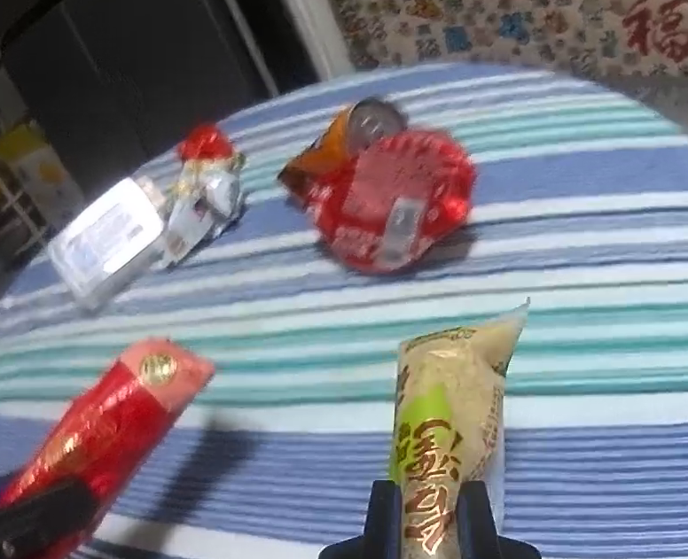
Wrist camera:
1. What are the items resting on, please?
A table with a striped cloth
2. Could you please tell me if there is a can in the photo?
Yes, there is a can.
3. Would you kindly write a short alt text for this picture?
Black gripper jaws close around a pale yellow packet, with other packaged items nearby.
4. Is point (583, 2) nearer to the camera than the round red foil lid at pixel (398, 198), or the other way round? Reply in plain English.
In the depth comparison of the round red foil lid at pixel (398, 198) and point (583, 2), the closer one is the round red foil lid at pixel (398, 198).
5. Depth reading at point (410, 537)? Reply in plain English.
Point (410, 537) has a depth from the camera of 10.4 cm.
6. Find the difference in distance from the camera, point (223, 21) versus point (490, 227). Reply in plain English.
The distance from the camera to point (223, 21) minus the distance to point (490, 227) comes out to 68.4 cm.
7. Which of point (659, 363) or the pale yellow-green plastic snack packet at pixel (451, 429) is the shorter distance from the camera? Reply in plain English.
Of the two, point (659, 363) and the pale yellow-green plastic snack packet at pixel (451, 429), the one nearest the camera is the pale yellow-green plastic snack packet at pixel (451, 429).
